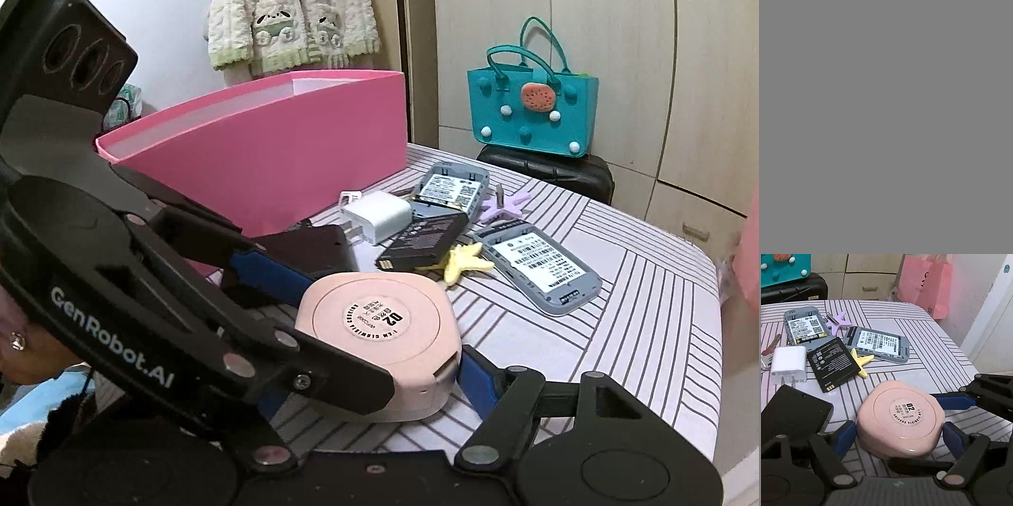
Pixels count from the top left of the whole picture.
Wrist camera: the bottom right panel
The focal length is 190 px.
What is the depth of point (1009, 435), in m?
0.229
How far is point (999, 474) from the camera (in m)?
0.056
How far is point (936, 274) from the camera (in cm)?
70.9
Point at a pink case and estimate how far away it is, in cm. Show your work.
Pixel: (900, 424)
Endpoints: (860, 407), (938, 439)
Size in pixels = sqrt((938 - 860)**2 + (439 - 407)**2) = 84 px
Actual size ~ 7.0 cm
Distance = focal length * actual size / size in pixels = 190 * 7.0 / 84 = 15.8 cm
